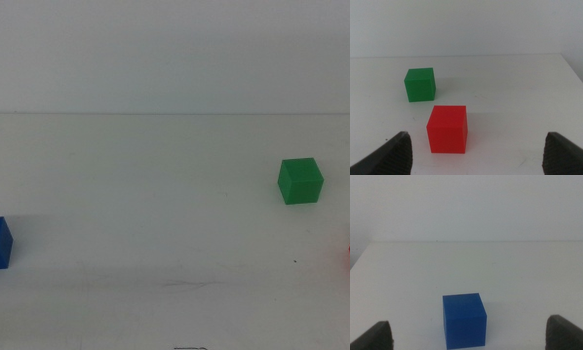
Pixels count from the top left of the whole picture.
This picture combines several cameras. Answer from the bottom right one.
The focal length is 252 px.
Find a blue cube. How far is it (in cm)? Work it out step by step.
Position in the image: (463, 320)
Opposite edges: (463, 294), (467, 347)
Apparent span = √((467 − 463)² + (347 − 294)²) = 53 px
Physical span ≈ 6.9 cm
Distance from the camera = focal length × physical span ÷ apparent span = 252 × 6.9 ÷ 53 = 32.8 cm
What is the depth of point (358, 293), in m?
0.447
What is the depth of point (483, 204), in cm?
59.6
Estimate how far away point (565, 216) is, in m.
0.615
